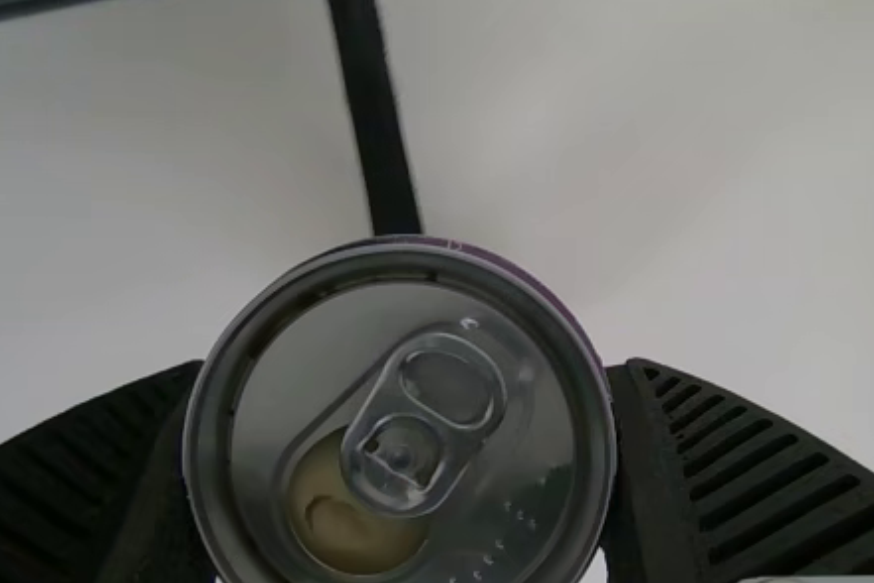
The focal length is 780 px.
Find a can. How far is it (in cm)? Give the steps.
Location: (399, 453)
Edge pixels: (190, 411), (609, 495)
Apparent span = sqrt((609 - 190)^2 + (495 - 411)^2) = 427 px
Physical span: about 5.3 cm
Distance = focal length * physical span / apparent span = 780 * 5.3 / 427 = 9.7 cm
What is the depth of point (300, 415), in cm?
9.7
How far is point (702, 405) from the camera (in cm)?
10.4
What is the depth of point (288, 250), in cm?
29.7
